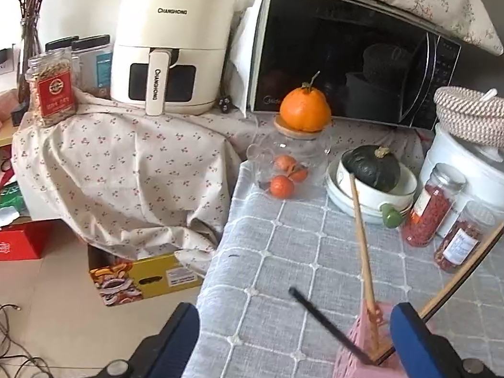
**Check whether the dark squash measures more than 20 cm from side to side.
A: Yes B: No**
B

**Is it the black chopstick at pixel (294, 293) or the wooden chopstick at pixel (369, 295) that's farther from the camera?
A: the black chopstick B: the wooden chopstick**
A

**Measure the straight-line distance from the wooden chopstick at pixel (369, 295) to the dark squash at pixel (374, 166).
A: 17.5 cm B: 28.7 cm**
B

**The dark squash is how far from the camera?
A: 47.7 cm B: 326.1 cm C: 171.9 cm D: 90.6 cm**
A

